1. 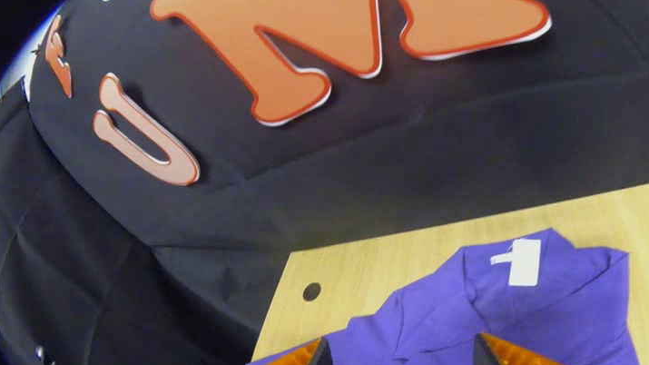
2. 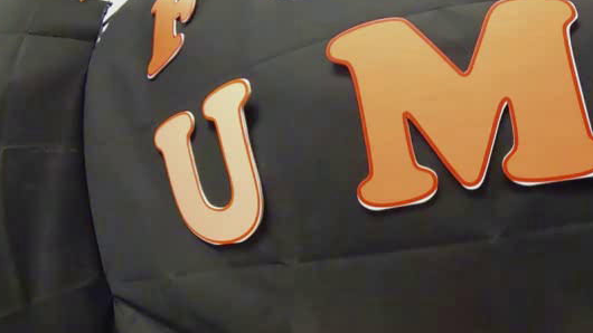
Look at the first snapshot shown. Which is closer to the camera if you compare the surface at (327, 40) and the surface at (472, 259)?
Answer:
The surface at (327, 40).
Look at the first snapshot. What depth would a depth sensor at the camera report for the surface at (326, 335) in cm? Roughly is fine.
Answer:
50 centimetres.
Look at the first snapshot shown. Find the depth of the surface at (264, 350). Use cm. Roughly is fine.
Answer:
58 centimetres.
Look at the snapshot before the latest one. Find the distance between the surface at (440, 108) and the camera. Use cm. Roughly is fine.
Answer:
32 centimetres.
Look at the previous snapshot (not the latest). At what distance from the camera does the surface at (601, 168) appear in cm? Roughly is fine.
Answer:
32 centimetres.
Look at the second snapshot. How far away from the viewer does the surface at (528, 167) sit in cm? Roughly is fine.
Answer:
42 centimetres.
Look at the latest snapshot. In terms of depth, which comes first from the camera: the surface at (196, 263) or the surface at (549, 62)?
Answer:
The surface at (549, 62).
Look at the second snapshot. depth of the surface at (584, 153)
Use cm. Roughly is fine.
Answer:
38 centimetres.
